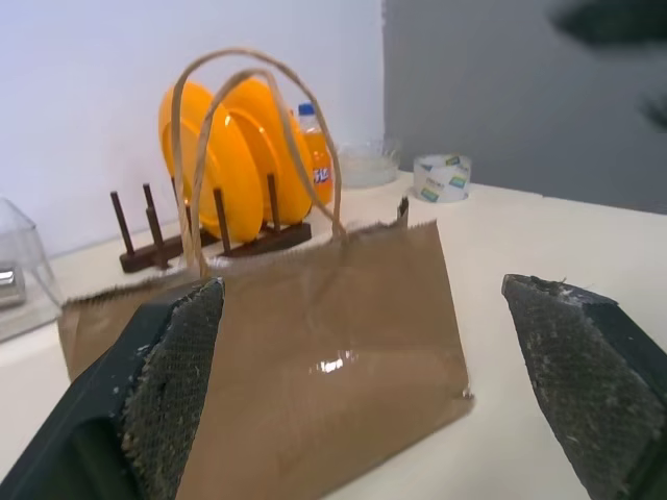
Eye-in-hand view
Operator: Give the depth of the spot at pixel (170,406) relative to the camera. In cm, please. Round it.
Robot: The spot at pixel (170,406) lies at roughly 7 centimeters from the camera.
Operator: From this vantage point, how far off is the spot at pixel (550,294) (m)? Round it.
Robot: The z-distance from the camera to the spot at pixel (550,294) is 0.08 meters.
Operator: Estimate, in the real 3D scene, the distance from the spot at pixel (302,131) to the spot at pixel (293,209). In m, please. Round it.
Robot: distance from the spot at pixel (302,131) to the spot at pixel (293,209) is roughly 0.17 meters
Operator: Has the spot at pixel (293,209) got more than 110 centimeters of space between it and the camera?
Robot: No
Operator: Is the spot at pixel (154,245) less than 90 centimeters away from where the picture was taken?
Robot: Yes
